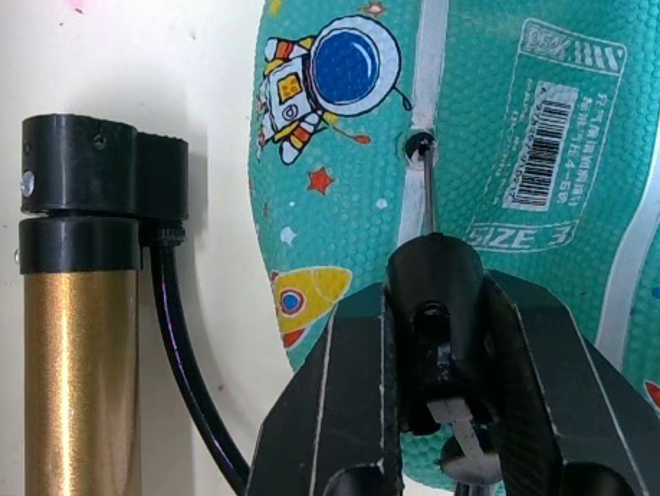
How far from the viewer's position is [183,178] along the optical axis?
0.164 metres

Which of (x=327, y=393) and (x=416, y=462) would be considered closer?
(x=327, y=393)

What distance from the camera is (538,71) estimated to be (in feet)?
0.388

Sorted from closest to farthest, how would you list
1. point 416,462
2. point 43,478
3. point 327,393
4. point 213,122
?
point 327,393 < point 416,462 < point 43,478 < point 213,122

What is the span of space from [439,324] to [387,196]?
3.8cm

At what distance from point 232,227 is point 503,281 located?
10.2 cm

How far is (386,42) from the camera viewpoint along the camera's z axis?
0.371ft

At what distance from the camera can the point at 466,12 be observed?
0.376 feet

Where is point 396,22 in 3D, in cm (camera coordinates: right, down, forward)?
(1.4, -4.6, 11.4)

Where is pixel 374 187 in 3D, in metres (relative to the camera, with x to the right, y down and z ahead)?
(0.009, -0.012, 0.114)

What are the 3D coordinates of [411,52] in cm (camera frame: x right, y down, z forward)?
(1.7, -3.9, 11.3)

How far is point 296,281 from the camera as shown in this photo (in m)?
0.121

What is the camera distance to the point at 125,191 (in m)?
0.148

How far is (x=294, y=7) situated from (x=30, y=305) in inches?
3.68

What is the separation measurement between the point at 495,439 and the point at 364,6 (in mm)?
87

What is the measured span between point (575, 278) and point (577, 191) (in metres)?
0.020

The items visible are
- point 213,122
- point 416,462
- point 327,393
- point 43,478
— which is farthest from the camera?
point 213,122

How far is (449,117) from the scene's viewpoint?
0.374 feet

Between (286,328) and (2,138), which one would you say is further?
(2,138)

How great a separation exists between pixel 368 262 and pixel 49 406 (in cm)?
8.5

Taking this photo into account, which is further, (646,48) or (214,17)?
(214,17)

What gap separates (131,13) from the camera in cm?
17.1

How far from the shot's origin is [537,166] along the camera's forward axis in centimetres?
12.1
